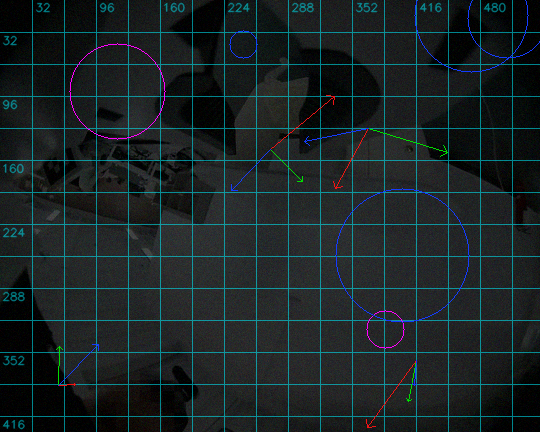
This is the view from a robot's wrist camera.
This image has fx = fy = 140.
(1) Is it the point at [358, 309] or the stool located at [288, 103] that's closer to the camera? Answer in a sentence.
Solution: Of the point at [358, 309] and the stool located at [288, 103], the one in front from the camera's view is the stool located at [288, 103].
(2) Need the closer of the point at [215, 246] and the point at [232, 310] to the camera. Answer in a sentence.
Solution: Between the point at [215, 246] and the point at [232, 310], the one more in the foreground is the point at [232, 310].
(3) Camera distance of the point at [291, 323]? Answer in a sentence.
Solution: Relative to the camera, the point at [291, 323] sits at a depth of 73.7 centimetres.
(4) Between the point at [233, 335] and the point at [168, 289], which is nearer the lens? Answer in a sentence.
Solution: Comparing the point at [168, 289] with the point at [233, 335], the nearer to the camera is the point at [233, 335].
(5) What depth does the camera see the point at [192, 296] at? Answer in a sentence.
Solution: The camera sees the point at [192, 296] at a depth of 109.8 centimetres.
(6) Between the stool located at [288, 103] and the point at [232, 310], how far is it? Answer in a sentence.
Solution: The straight-line distance between the point at [232, 310] and the stool located at [288, 103] is 132.8 centimetres.
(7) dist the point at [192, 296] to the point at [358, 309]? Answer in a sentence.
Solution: distance from the point at [192, 296] to the point at [358, 309] is roughly 136.9 centimetres
